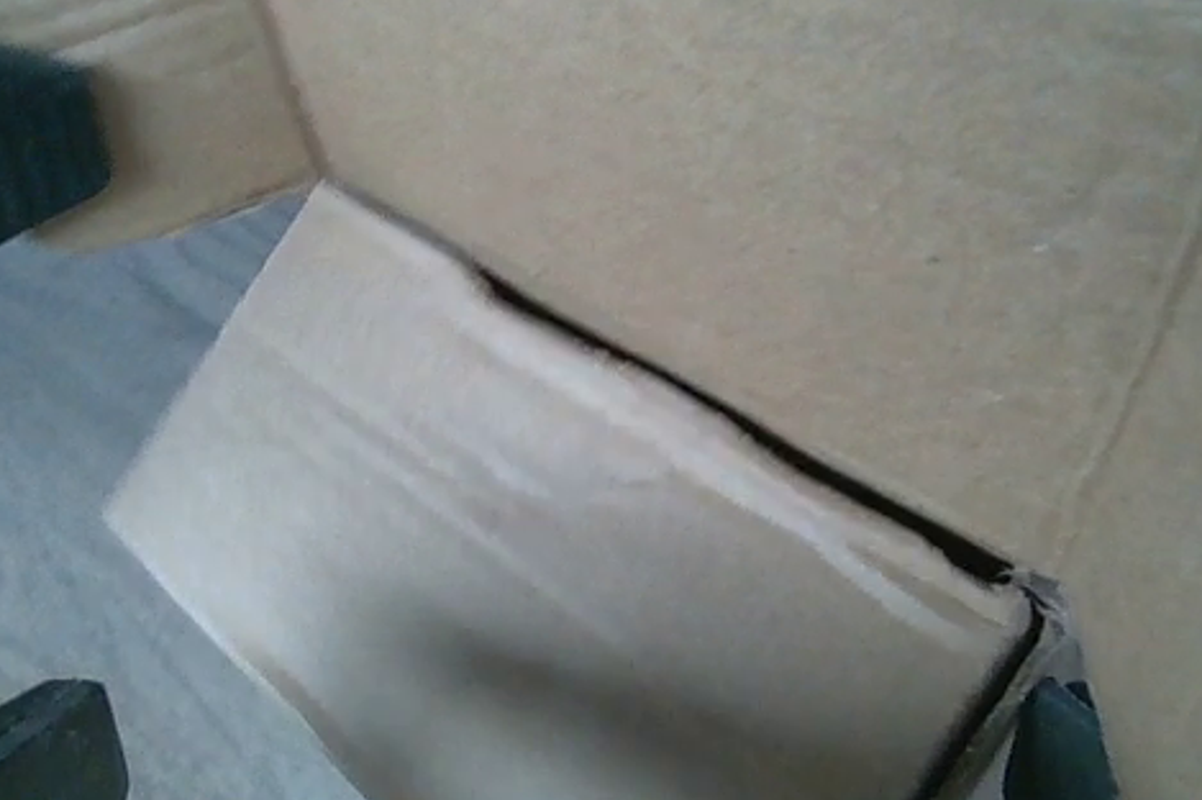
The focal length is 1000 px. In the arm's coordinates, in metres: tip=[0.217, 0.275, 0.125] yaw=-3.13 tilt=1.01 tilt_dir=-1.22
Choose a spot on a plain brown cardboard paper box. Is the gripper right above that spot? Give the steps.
Plain brown cardboard paper box: at (647, 683)
Spot straight below the gripper: (590, 750)
Offset right in the picture ≈ 0.006 m
Offset up in the picture ≈ 0.006 m
Picture right, in the arm's axes = (cos(yaw), sin(yaw)) = (cos(-3.13), sin(-3.13)) = (-1.000, -0.012)
Picture up, in the arm's axes = (-sin(yaw), cos(yaw)) = (0.012, -1.000)
Move = offset right × picture right + offset up × picture up = 0.006 × (-1.000, -0.012) + 0.006 × (0.012, -1.000) = (-0.006, -0.006) m
Goal = tip + move = (0.217, 0.275) + (-0.006, -0.006) = (0.211, 0.269) m
Distance to move = √((-0.006)² + (-0.006)²) = 0.008 m
Lined up (within 0.02 m)? 0.008 < 0.02, so yes
